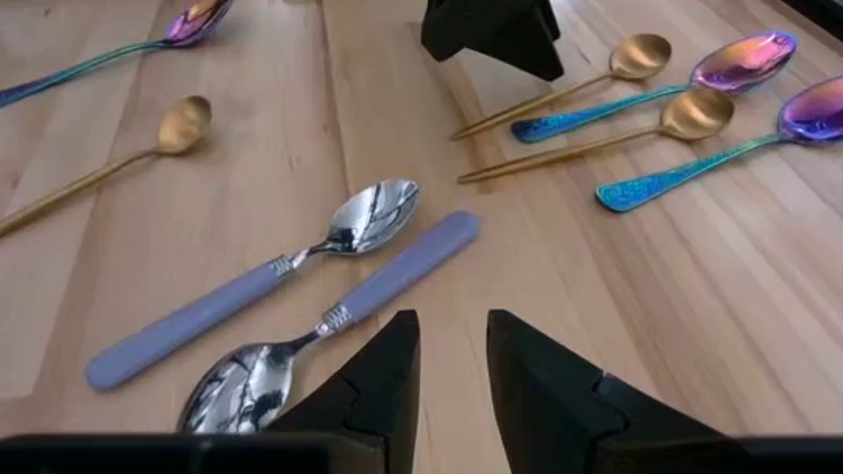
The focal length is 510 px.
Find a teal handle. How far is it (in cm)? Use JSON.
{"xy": [625, 194], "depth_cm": 27.7}
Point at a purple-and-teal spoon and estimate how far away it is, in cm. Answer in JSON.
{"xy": [194, 22], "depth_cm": 38.1}
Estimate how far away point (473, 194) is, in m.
0.281
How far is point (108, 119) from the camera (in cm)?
32.7
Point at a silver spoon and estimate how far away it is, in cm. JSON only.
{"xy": [372, 215], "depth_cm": 24.7}
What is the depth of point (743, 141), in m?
0.311
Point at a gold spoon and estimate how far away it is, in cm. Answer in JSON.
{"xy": [188, 116], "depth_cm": 29.8}
